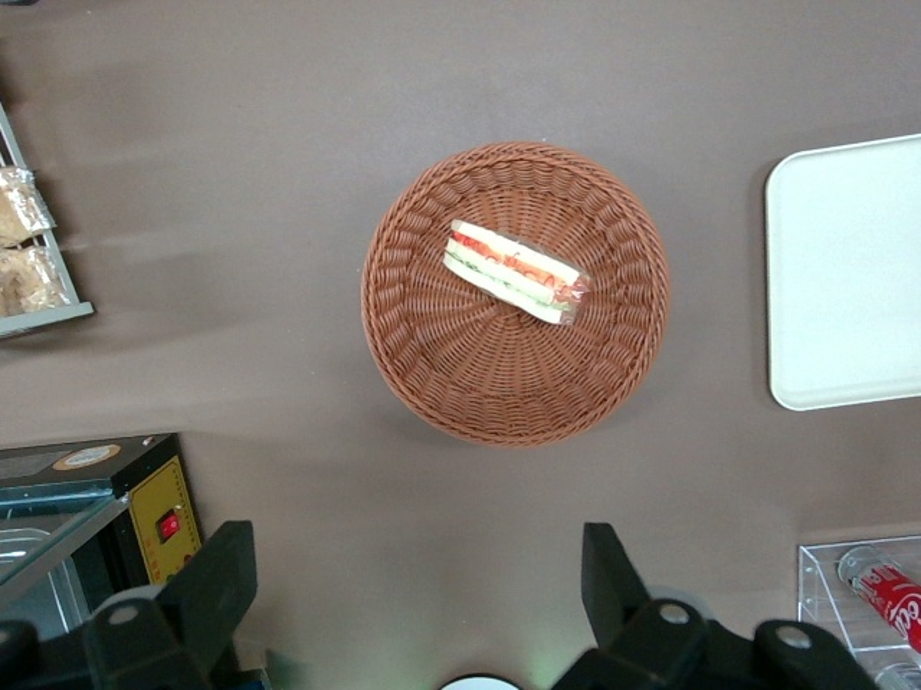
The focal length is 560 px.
Input: Along the hand's own axes, what displacement gets it to the sandwich at (514,272)?
A. right 0.057 meters, down 0.067 meters, forward 0.332 meters B. left 0.057 meters, up 0.067 meters, forward 0.332 meters C. right 0.057 meters, up 0.067 meters, forward 0.332 meters D. left 0.057 meters, down 0.067 meters, forward 0.332 meters
Output: C
Input: how far is the round reddish-brown wicker basket at (433,390) away from the gripper tips
A. 1.642 meters B. 0.418 meters C. 0.828 meters D. 3.255 meters
Output: B
